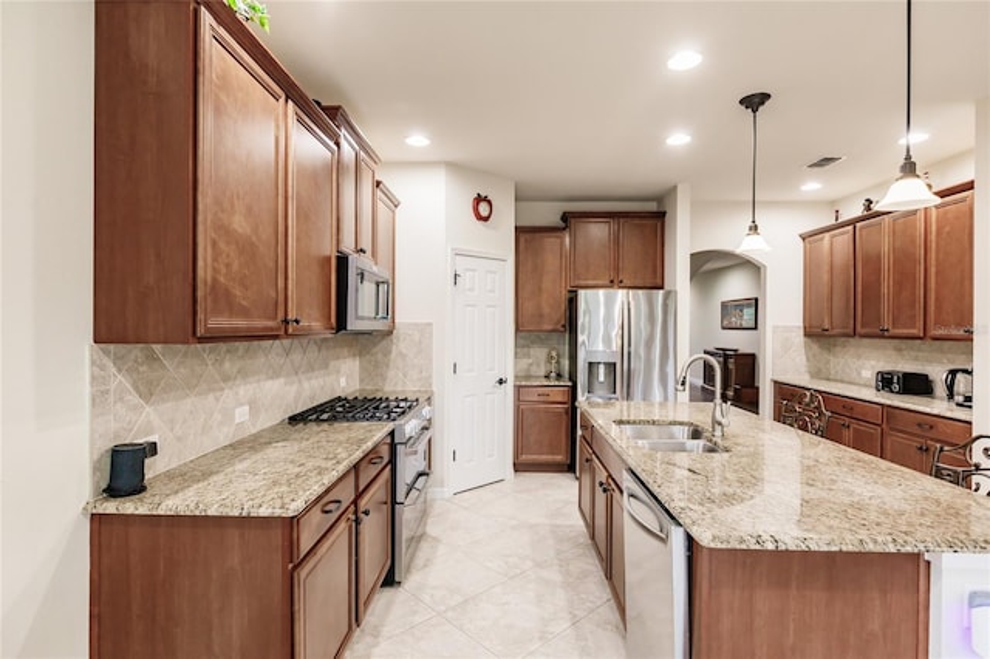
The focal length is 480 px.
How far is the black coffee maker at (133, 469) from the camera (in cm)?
149.0
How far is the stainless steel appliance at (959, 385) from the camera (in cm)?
357.9
